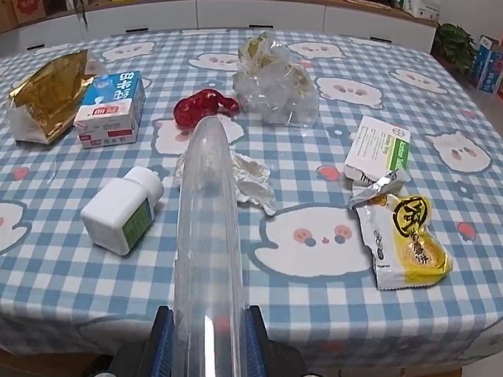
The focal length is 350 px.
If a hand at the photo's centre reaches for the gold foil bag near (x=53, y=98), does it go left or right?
left
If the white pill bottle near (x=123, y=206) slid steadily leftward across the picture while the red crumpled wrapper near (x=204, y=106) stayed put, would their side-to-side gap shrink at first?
no
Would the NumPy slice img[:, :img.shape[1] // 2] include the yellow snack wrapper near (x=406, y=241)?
no
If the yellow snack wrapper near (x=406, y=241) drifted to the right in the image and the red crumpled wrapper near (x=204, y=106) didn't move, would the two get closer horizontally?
no
